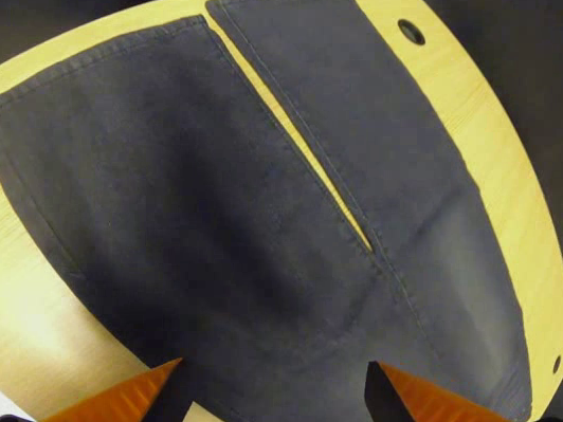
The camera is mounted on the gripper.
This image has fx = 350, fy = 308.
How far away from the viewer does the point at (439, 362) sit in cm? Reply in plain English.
32.8 cm or so.
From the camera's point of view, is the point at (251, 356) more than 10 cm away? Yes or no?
yes
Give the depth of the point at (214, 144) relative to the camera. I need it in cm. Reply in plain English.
Around 25.4 cm.
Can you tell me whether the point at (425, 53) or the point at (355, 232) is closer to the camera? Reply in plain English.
The point at (355, 232) is closer to the camera.
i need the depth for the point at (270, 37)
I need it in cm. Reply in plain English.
I'd estimate 29.5 cm.
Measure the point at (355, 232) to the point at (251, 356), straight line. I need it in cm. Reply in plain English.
Looks like 15.2 cm.
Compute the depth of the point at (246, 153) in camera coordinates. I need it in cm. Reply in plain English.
Maybe 26.5 cm.
